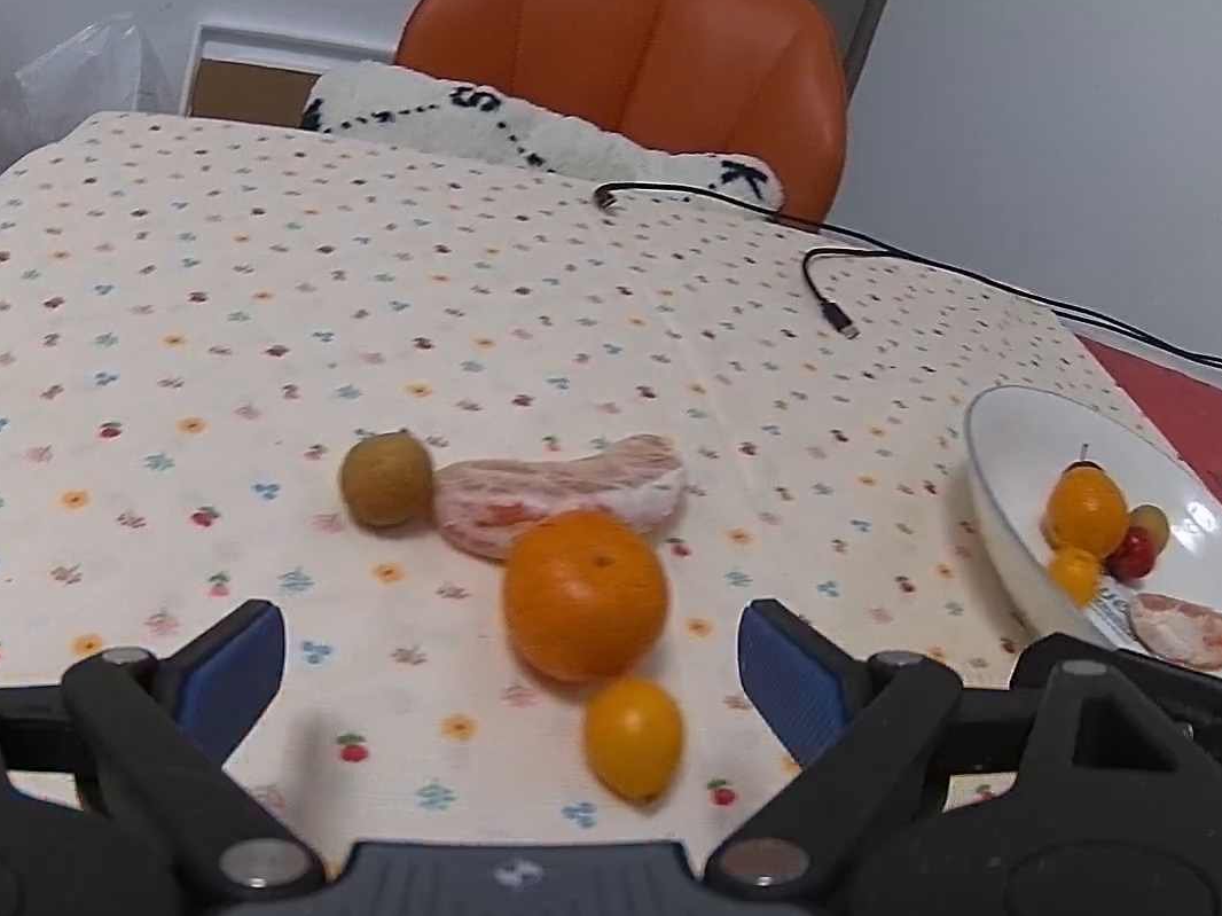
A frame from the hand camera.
(1) Suppose the small red fruit @ (1132,557) gets towed away from the tangerine @ (584,588). Which side of the small red fruit @ (1132,557) is at the back, right or left?
Solution: left
(2) To grab the small red fruit @ (1132,557) from the side while staying clear of the tangerine @ (584,588), approach from its left or right side, camera's view?
Solution: right
(3) Suppose a person claims the small red fruit @ (1132,557) is closer to the lens than the tangerine @ (584,588). Is that person right or wrong?
Solution: wrong
